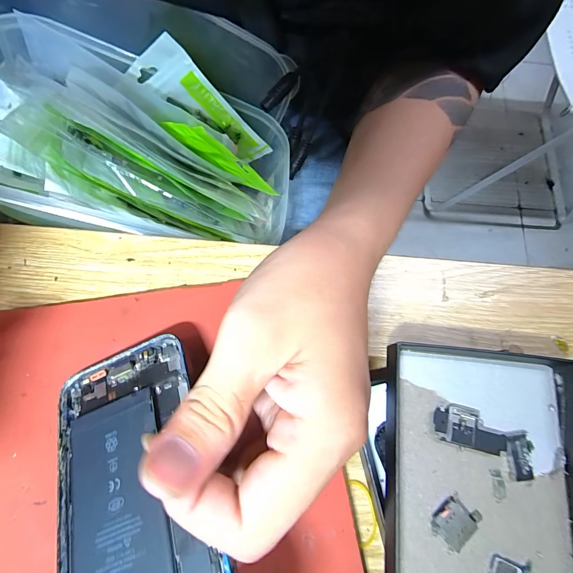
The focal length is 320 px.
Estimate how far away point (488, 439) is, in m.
0.16
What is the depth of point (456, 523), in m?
0.15
